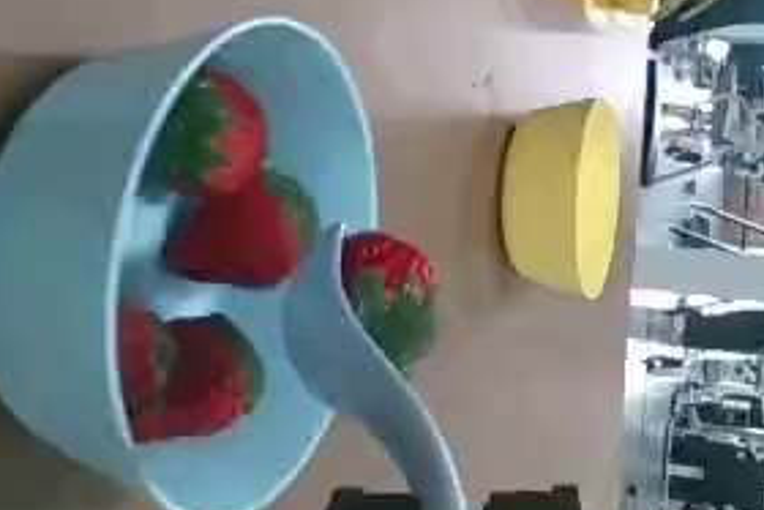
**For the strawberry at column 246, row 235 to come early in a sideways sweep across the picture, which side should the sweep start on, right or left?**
left

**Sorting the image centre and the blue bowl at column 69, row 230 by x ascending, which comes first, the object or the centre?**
the object

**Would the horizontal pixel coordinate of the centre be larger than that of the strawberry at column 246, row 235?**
yes

